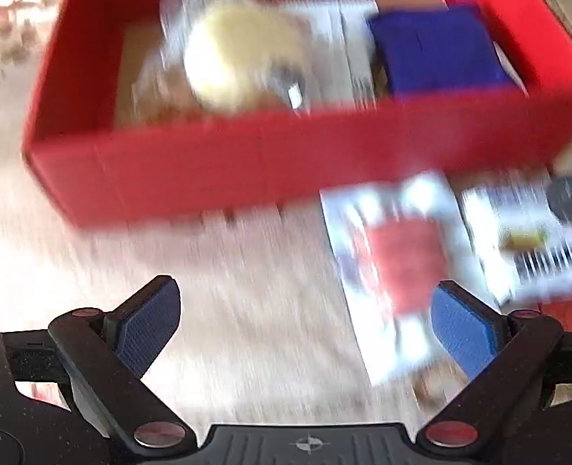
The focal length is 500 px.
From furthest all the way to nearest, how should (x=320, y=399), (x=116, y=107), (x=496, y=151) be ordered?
(x=116, y=107), (x=496, y=151), (x=320, y=399)

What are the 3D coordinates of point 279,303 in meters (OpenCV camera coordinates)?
(-0.003, 0.034, 0.233)

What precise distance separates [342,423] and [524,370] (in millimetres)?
144

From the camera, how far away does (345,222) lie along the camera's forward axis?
0.805ft

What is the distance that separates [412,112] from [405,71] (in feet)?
0.253

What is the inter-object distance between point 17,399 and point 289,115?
0.155 meters

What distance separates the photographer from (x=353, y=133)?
208 millimetres

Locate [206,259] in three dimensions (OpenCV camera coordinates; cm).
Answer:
(-3.9, 1.4, 24.3)

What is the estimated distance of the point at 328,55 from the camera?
277 mm

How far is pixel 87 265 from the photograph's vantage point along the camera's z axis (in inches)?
9.46

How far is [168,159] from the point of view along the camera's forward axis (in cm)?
20.5

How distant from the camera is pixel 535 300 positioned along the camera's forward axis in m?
0.223

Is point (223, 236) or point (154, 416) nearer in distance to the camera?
point (154, 416)

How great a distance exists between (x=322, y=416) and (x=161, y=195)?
0.408ft

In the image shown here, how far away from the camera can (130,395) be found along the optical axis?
2.90 inches

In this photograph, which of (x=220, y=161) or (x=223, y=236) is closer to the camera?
(x=220, y=161)

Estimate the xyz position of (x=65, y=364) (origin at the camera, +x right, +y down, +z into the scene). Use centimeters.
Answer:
(-4.1, 2.6, 8.4)

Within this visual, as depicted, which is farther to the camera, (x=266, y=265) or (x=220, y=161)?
(x=266, y=265)

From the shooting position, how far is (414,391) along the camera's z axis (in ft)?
0.694

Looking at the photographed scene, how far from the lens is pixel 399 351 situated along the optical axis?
217 millimetres

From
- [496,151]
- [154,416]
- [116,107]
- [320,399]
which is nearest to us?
[154,416]

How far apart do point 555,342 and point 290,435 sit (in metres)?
0.057

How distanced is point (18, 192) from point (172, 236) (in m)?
0.103
